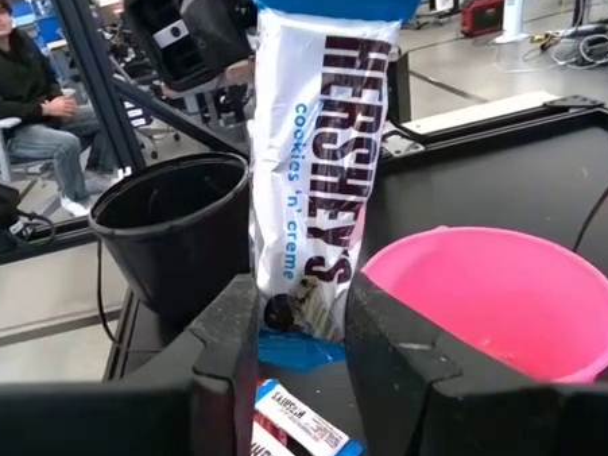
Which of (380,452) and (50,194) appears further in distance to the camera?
(50,194)

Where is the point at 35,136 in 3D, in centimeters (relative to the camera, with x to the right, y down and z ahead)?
(-145.9, -49.7, 223.1)

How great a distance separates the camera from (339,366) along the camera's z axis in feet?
1.288

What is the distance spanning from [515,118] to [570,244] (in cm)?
35.6

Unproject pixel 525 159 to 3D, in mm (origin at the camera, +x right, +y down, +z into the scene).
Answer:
(319, -99, 671)

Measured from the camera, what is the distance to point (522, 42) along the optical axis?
174.62 inches

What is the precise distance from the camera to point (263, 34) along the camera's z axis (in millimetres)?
88

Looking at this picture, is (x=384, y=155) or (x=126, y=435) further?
(x=384, y=155)

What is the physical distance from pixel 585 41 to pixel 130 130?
402.7 centimetres

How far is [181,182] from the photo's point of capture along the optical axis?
539 mm

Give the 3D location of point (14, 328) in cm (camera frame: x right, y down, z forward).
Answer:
(-131.6, 45.8, 185.2)

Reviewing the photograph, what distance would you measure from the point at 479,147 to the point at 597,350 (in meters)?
0.516

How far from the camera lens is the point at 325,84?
88 millimetres

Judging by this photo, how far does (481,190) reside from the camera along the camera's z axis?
614 mm

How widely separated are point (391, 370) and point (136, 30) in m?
0.248

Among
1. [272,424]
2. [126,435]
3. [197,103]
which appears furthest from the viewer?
[197,103]

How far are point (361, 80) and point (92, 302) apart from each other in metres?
2.134

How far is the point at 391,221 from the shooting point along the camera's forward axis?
1.918 feet

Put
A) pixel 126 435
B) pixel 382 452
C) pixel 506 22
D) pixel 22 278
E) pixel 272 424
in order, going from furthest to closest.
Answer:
pixel 506 22, pixel 22 278, pixel 272 424, pixel 382 452, pixel 126 435

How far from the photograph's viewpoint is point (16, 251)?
65.5 centimetres

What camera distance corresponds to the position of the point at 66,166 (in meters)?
2.303

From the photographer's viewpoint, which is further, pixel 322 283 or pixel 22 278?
pixel 22 278

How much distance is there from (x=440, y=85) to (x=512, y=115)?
3.193 m
